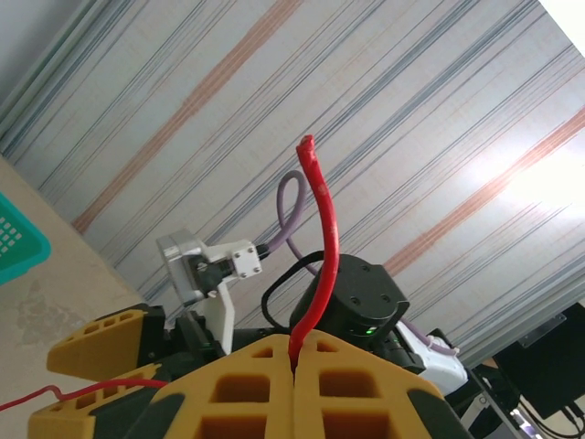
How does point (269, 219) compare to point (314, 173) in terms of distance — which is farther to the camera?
point (269, 219)

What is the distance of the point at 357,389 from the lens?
0.072m

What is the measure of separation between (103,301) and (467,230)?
2.369 feet

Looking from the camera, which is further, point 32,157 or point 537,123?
point 32,157

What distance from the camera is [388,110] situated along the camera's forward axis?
685 millimetres

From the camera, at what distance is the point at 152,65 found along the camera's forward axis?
2.322ft

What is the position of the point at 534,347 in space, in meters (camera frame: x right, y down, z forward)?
(0.561, 0.297, 0.806)

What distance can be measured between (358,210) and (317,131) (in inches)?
7.13

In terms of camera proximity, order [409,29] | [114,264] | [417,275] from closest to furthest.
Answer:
1. [409,29]
2. [417,275]
3. [114,264]

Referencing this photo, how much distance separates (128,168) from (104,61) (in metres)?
0.218

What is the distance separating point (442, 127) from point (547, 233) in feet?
0.983

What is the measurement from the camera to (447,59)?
25.81 inches

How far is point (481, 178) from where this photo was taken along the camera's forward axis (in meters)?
0.693

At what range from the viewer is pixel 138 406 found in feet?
0.575

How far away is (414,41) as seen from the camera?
0.655 m

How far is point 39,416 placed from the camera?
17.4 centimetres

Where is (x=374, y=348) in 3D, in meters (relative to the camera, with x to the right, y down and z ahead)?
(0.065, 0.100, 0.270)
